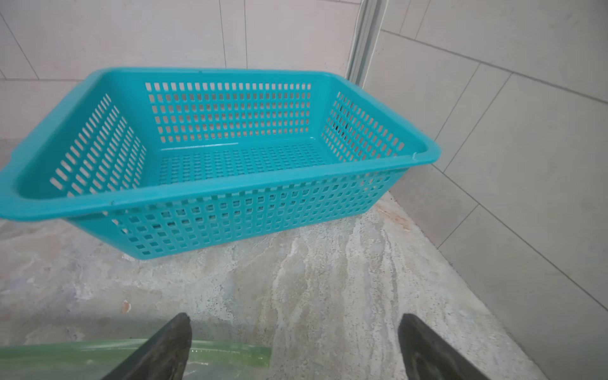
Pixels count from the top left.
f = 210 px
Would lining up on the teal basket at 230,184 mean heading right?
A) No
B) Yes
A

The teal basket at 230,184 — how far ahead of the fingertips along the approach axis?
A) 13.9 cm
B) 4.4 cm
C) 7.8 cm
C

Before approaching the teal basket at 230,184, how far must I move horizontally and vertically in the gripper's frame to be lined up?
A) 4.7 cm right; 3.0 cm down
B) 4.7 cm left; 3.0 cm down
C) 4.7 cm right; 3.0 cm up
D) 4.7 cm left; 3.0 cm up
D

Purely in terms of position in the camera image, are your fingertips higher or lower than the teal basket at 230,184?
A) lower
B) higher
A

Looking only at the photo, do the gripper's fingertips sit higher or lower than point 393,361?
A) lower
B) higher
B

